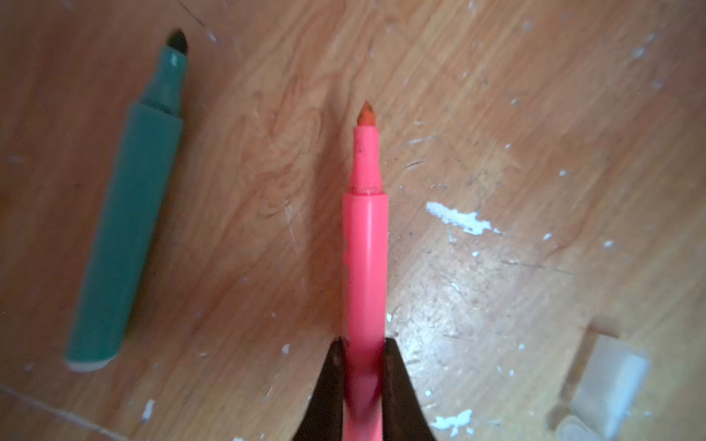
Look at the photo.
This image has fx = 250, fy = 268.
Q1. Copying the photo's arrangement of the pink-red pen located at x=365, y=248 and the green pen located at x=126, y=236 onto a shelf, which side would the green pen located at x=126, y=236 occupy, right or left?
A1. left

Q2. From the viewpoint of someone facing the lens, which side is the pink-red pen located at x=365, y=248 on when compared to the green pen located at x=126, y=236, right or left?
A2. left

